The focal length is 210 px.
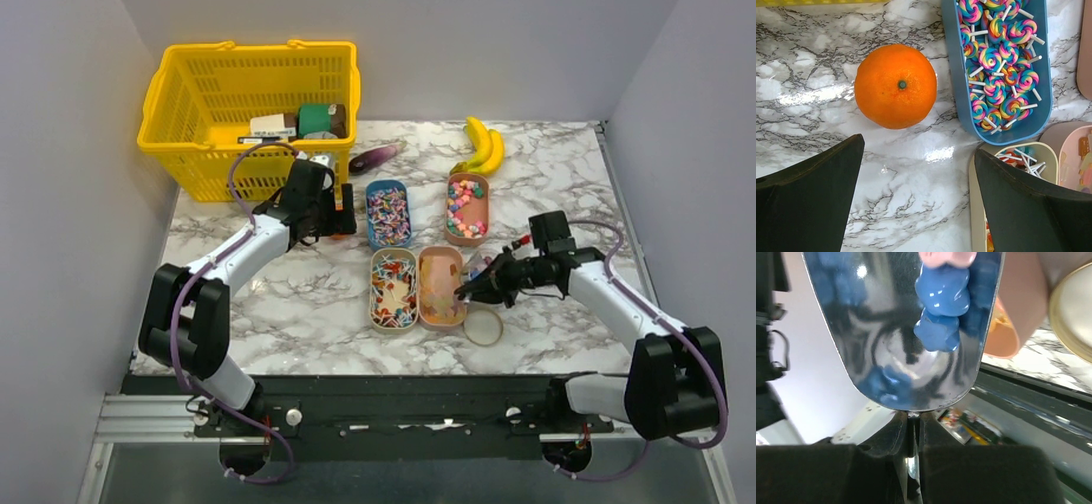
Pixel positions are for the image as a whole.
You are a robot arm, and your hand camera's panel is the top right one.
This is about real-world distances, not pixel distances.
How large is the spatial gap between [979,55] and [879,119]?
0.419 feet

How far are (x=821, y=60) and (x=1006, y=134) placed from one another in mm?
220

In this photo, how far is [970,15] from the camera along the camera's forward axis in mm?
209

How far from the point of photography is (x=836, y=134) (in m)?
0.220

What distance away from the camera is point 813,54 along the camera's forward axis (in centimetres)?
20.3

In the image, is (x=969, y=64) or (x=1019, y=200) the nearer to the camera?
(x=1019, y=200)

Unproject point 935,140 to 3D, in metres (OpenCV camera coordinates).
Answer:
(0.012, 0.014, 0.249)

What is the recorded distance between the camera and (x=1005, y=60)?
228mm

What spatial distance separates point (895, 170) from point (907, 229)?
8.1 centimetres

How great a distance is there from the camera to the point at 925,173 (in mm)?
252

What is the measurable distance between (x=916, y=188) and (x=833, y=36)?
19.1cm

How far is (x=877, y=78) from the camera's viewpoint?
158mm

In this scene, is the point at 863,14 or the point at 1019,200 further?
the point at 863,14

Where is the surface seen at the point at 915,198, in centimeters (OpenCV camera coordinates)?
(-1.2, 8.6, 25.4)

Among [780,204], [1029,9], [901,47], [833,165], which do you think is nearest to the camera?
[780,204]

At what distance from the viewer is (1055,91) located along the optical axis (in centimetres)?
28.0

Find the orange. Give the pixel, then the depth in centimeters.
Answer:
(896, 85), 15.9 centimeters

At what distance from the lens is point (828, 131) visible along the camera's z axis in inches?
8.57
